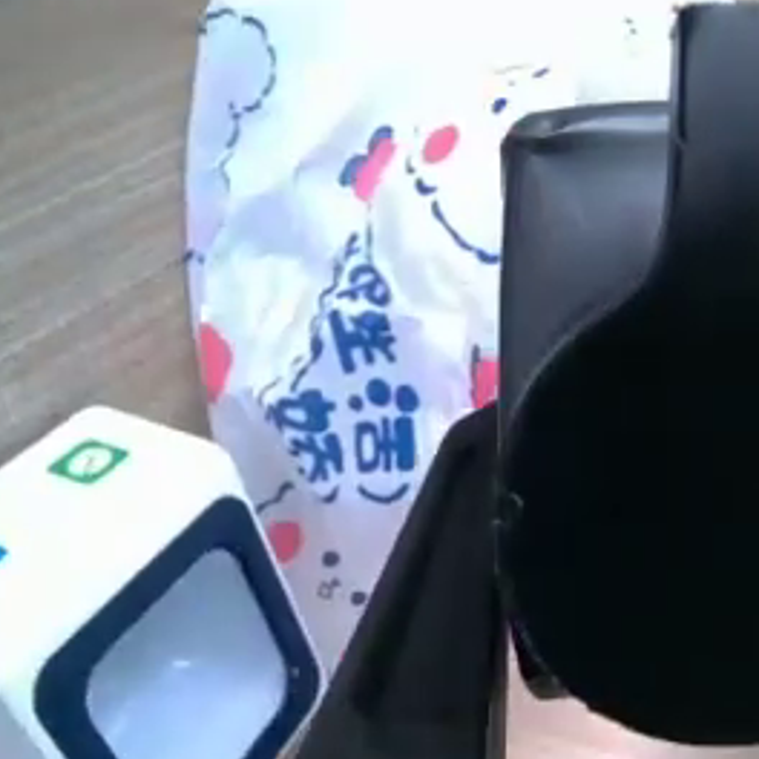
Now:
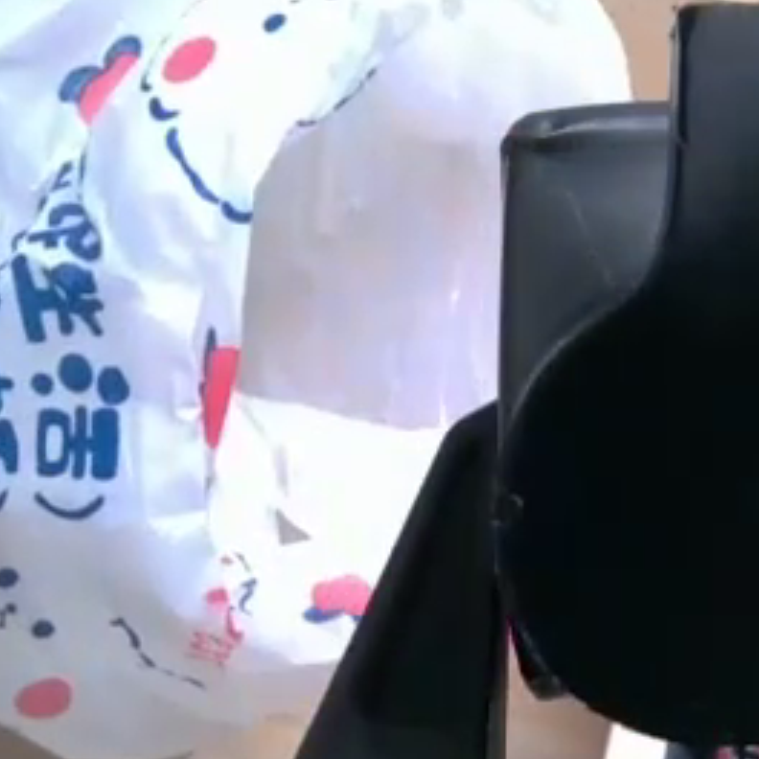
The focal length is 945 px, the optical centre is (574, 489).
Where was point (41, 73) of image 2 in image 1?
[328, 168]
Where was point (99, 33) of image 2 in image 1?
[363, 128]
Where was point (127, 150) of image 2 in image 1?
[402, 221]
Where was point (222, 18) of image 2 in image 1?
[457, 107]
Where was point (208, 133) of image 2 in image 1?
[460, 199]
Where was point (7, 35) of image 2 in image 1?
[304, 146]
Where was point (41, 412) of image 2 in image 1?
[357, 424]
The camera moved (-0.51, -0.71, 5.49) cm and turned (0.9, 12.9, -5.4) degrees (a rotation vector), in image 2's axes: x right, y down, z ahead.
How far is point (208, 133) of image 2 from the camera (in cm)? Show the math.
Same point in image 1: (460, 199)
Lens distortion: small
Without the rotation = (460, 199) rotated by (-0.9, -12.9, 5.4) degrees = (265, 181)
Shift in x = 265 - 208 = 57 px
Pixels from centre = 265 - 574 = -309 px
Depth = (focal length * move right - pixels from centre * move ahead) / shift = (945 * (-0.51) - (-309) * 5.49) / 57 = (-481.95 - (-1696.41)) / 57 = 1214.46 / 57 = 21.3 cm
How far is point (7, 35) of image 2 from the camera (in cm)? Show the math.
Same point in image 1: (304, 146)
Lens distortion: too large to triangulate
Depth by eye: about 23.2 cm
